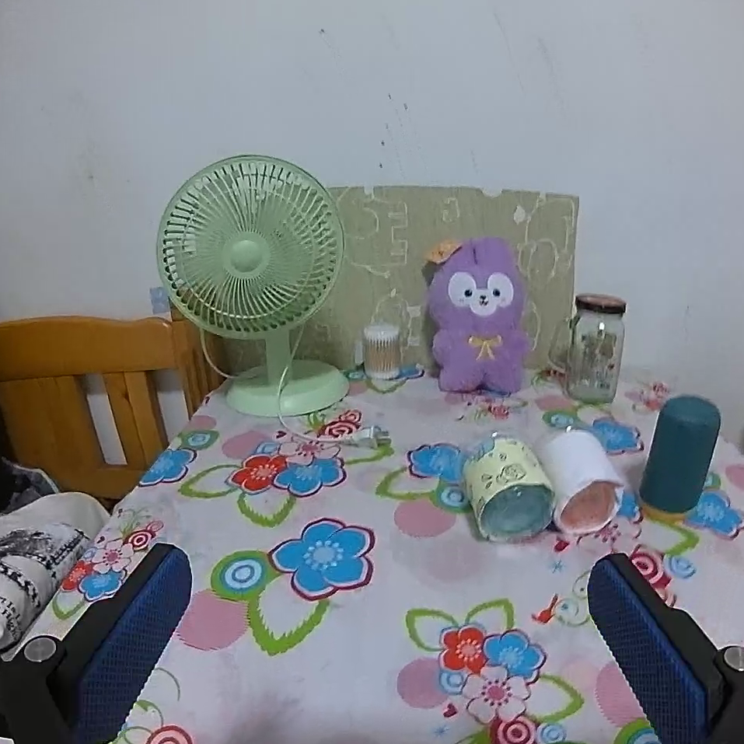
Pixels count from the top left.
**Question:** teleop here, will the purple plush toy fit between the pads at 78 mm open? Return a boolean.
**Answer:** False

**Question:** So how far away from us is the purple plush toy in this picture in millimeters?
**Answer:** 632 mm

